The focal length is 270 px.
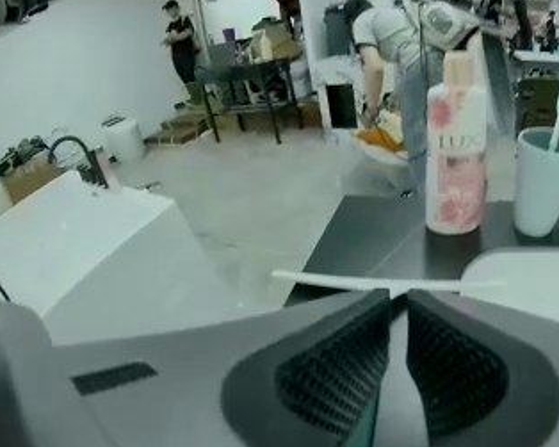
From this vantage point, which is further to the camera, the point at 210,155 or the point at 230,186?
the point at 210,155

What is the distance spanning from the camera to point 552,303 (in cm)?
17.8

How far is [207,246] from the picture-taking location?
187.0cm

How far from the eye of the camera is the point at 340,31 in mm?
2391

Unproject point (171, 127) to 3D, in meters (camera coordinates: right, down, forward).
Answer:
(-1.711, -1.363, 4.168)

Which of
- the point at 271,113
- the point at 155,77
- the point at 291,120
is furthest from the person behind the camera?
the point at 155,77

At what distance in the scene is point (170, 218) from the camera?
1065mm

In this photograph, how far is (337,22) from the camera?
2.353m

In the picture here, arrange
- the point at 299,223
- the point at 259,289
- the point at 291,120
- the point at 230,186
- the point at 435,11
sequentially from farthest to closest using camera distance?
the point at 291,120 > the point at 230,186 > the point at 299,223 > the point at 259,289 > the point at 435,11

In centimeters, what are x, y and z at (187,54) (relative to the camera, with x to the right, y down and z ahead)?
(-157.1, -240.6, 380.1)

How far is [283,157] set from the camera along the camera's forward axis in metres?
2.634

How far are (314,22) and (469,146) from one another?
3.160 metres

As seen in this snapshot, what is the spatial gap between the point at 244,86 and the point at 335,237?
3382 millimetres

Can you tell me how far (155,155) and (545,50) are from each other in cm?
467.3

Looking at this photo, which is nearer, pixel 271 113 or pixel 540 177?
pixel 540 177

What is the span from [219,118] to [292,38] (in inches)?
60.77

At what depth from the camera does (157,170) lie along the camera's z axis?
3267 mm

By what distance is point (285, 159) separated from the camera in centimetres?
258.5

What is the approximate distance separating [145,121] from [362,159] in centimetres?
376.7

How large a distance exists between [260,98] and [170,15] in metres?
2.180

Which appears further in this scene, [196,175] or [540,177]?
[196,175]

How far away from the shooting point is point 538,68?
1.166m

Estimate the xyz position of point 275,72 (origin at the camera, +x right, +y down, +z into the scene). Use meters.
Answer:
(-0.144, -1.604, 2.732)
